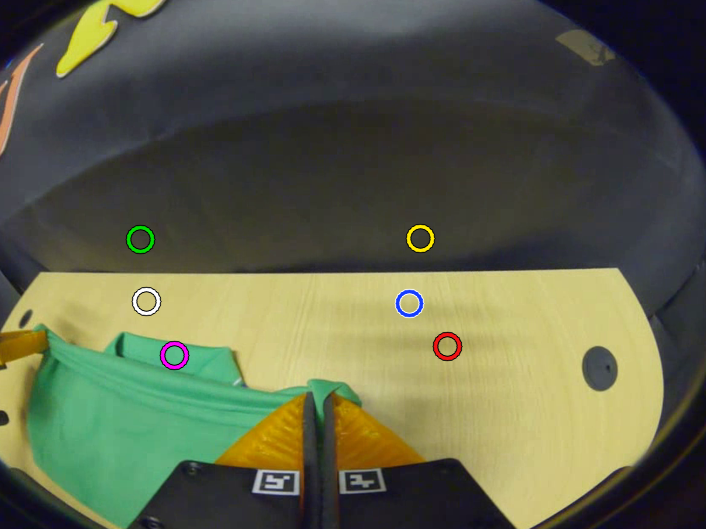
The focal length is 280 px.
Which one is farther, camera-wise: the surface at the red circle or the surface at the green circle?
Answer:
The surface at the green circle.
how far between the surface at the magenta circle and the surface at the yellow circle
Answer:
About 25.2 cm.
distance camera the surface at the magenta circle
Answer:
About 19.2 cm.
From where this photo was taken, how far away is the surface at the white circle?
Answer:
About 25.2 cm.
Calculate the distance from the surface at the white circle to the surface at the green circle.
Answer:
About 8.3 cm.
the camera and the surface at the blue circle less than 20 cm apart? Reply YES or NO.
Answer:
NO.
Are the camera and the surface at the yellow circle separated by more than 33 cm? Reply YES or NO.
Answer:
NO.
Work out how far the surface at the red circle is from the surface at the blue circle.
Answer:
About 5.6 cm.
